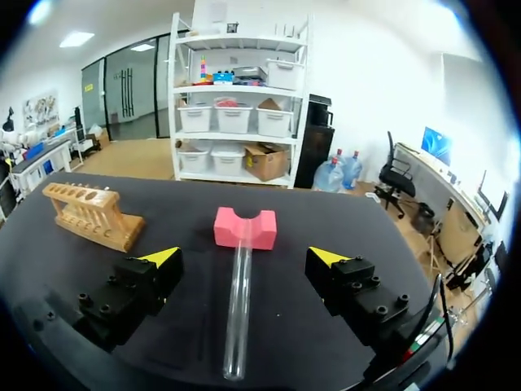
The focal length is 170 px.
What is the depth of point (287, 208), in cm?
32.0
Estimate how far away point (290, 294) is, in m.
0.17
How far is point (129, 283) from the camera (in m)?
0.05
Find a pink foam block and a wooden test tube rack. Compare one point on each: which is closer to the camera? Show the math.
Pink foam block: pixel (229, 227), depth ≈ 21.5 cm
Wooden test tube rack: pixel (118, 228), depth ≈ 19.0 cm
Depths: 19.0 < 21.5
Closer to the camera: wooden test tube rack
